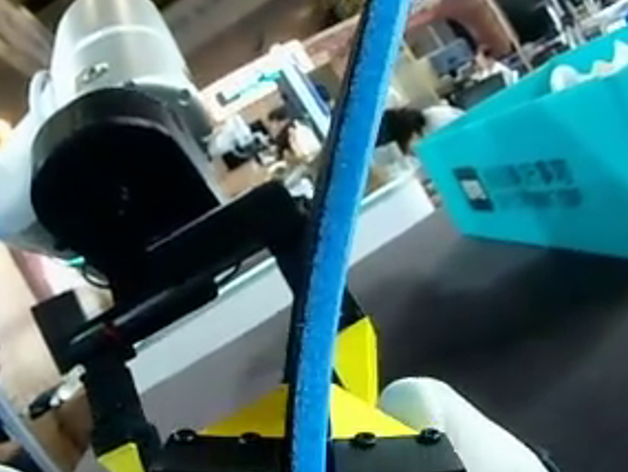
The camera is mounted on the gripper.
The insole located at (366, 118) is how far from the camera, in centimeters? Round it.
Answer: 7 cm
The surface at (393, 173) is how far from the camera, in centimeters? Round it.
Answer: 143 cm
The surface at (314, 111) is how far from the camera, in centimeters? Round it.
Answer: 271 cm
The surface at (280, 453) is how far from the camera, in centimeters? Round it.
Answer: 7 cm
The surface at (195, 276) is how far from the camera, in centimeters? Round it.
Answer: 20 cm
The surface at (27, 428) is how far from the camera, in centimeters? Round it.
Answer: 121 cm
